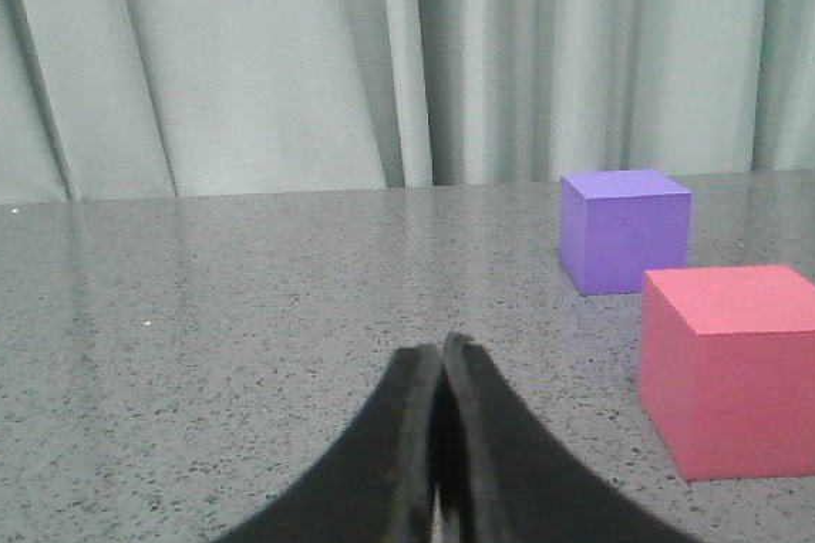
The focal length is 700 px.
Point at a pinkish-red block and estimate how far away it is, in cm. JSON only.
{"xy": [754, 360], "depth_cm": 23.6}
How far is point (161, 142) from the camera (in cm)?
64.1
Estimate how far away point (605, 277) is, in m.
0.405
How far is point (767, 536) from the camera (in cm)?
22.5
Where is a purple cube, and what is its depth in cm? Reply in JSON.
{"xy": [625, 219], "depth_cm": 39.4}
